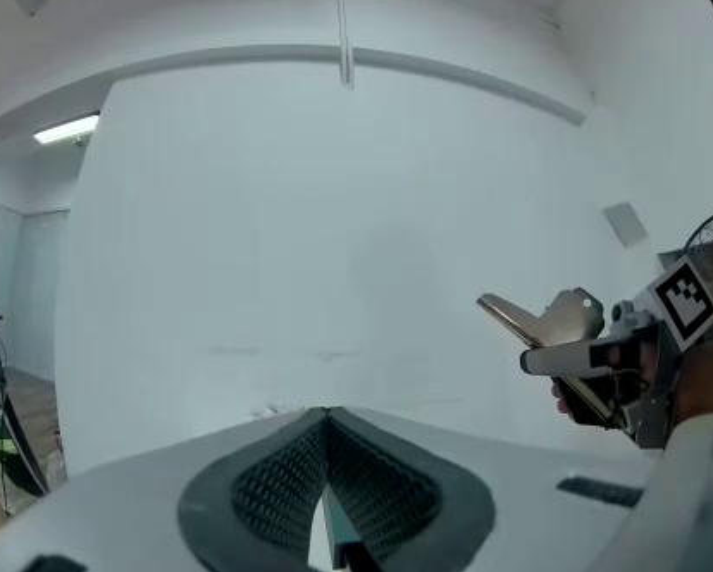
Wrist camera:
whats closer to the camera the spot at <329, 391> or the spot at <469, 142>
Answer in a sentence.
The spot at <329, 391> is nearer.
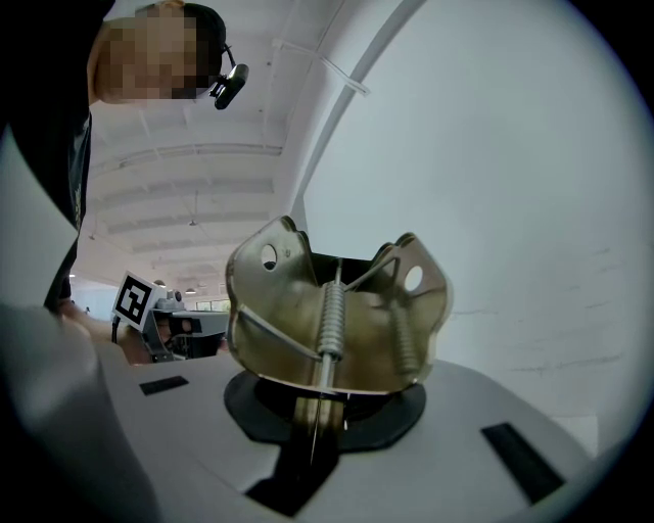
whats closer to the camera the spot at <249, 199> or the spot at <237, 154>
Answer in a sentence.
The spot at <237, 154> is nearer.
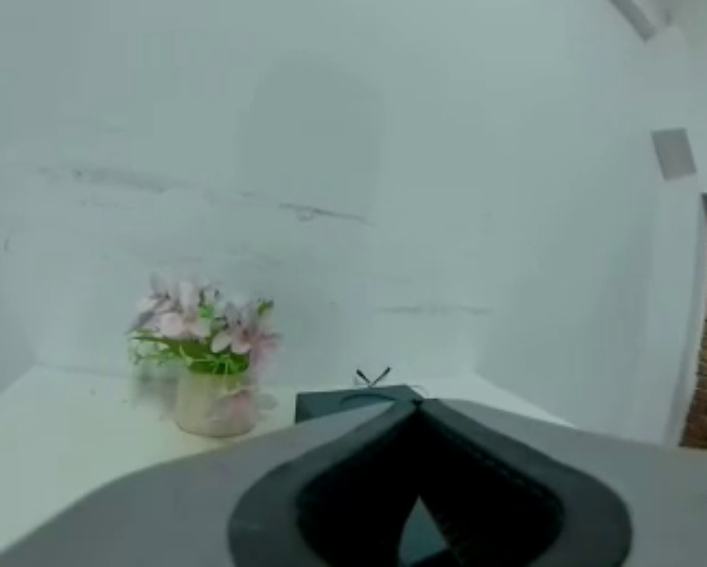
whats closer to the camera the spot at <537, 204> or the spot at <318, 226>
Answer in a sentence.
The spot at <318, 226> is nearer.
